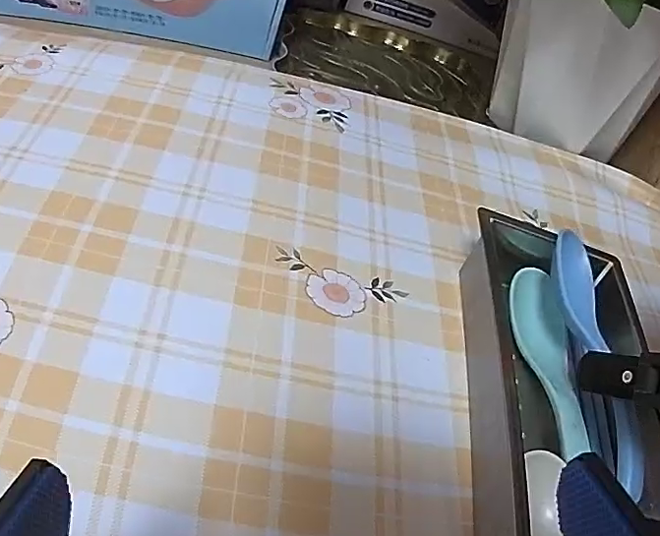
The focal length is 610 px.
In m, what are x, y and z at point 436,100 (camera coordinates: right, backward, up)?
(0.102, -0.556, 0.159)

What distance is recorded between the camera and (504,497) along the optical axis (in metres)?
0.21

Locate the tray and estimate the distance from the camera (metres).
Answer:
(497, 518), 0.207 metres

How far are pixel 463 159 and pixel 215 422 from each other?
28.7 cm

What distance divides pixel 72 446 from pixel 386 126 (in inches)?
12.58

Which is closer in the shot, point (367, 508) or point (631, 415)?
point (367, 508)

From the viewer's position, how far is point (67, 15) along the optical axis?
18.53 inches

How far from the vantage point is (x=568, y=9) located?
1.320 feet

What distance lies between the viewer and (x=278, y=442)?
0.23 meters

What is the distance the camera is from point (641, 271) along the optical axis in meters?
0.41

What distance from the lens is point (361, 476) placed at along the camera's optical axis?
23.1 centimetres

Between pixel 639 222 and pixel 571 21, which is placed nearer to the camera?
pixel 571 21

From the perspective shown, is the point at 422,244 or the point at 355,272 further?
the point at 422,244

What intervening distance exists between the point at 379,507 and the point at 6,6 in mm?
517

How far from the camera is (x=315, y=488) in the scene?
221mm

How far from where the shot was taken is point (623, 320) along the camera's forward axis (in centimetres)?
29.8

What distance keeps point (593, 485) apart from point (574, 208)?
1.244 feet

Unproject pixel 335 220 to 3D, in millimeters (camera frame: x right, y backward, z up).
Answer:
(3, -339, 26)

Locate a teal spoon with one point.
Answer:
(540, 337)

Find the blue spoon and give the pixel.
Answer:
[574,286]
